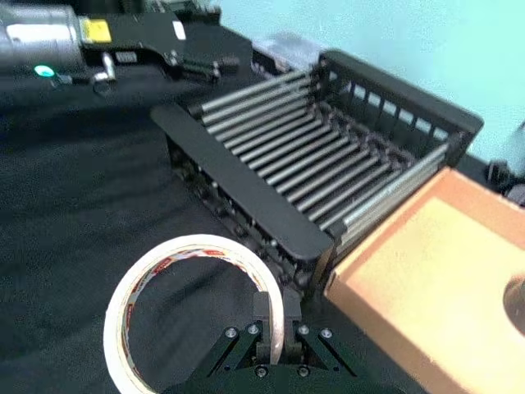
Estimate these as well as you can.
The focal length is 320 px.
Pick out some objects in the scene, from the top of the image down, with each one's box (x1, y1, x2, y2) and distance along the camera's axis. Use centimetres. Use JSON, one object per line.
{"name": "black dish rack", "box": [152, 51, 483, 291], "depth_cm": 38.2}
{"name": "brown cardboard box", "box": [325, 168, 525, 394], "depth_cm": 29.3}

